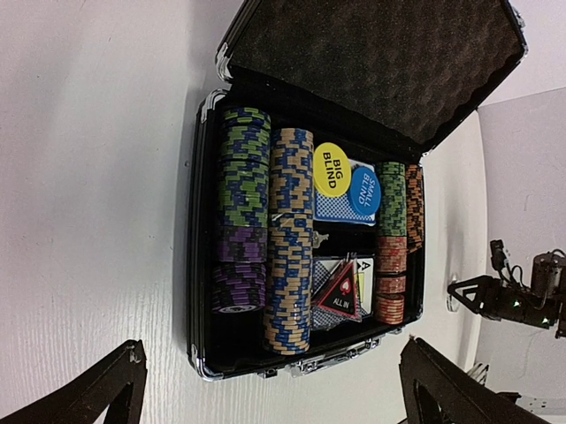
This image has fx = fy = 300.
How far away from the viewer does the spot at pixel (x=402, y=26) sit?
0.209 m from the camera.

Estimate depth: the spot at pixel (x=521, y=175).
About 0.615 m from the camera.

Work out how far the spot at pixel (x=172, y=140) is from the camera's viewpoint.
Its depth is about 0.219 m.

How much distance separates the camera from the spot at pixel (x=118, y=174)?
Its depth is about 0.193 m.

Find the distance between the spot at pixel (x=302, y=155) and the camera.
Somewhere near 0.230 m.

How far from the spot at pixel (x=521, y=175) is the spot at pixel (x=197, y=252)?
Close to 0.834 m.

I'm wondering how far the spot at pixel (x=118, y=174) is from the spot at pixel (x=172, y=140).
Somewhere around 0.050 m.

